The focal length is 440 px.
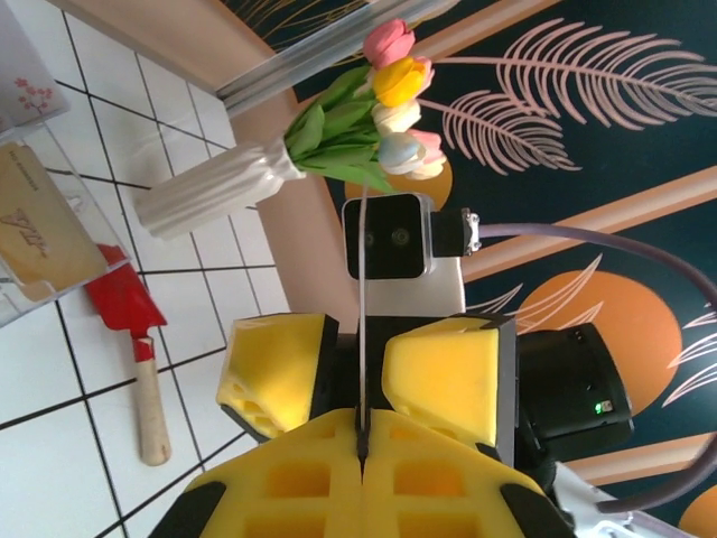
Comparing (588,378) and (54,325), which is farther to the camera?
(54,325)

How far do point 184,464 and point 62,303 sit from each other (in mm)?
184

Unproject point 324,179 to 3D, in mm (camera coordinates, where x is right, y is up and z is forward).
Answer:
(-56, 160, 774)

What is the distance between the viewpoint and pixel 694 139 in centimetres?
60.8

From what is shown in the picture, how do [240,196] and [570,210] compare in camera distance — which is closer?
[240,196]

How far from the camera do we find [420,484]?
70 mm

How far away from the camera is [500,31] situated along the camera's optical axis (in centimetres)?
68.4

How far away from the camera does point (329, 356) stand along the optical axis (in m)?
0.20

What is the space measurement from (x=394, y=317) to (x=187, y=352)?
0.33m

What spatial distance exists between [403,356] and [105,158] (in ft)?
1.48

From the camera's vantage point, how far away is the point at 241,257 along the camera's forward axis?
64.1 centimetres

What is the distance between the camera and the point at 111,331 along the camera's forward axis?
392mm

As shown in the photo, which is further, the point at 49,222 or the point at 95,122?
the point at 95,122

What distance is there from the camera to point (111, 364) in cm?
38.1

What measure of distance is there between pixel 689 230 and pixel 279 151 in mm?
574

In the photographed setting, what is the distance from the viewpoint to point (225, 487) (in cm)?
6.2

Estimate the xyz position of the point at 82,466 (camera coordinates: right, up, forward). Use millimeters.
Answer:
(-205, -146, 327)
